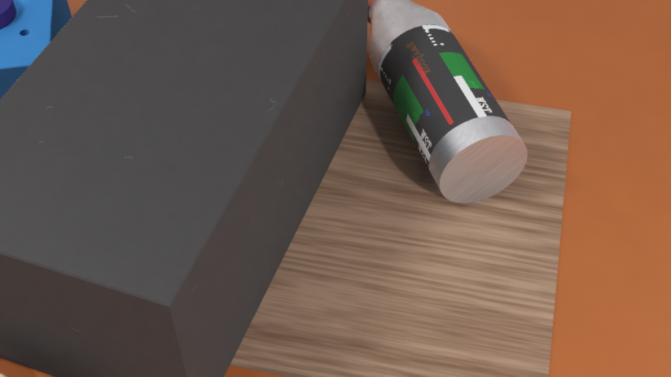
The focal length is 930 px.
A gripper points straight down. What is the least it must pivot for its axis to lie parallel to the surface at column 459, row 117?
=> approx. 71 degrees
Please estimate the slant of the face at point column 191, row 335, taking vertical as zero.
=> approx. 0 degrees
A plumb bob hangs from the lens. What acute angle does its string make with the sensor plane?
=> approx. 49 degrees
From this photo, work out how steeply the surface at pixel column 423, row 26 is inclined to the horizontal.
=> approx. 4 degrees
